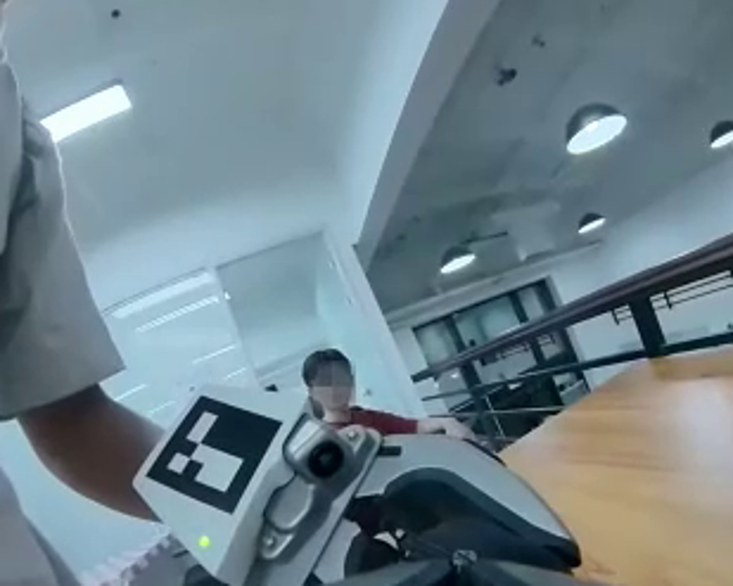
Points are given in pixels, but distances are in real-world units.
- spatial distance point [302, 440] to point [411, 134]: 1.97m.
- depth of point [558, 527]: 0.11m.
- point [302, 440] depth: 0.16m.
- point [558, 527] distance from point [195, 295]: 3.07m.
- viewer distance to point [411, 134]: 1.89m.
- point [202, 333] depth from viewpoint: 2.74m.
- distance point [202, 333] to point [684, 482]: 2.96m.
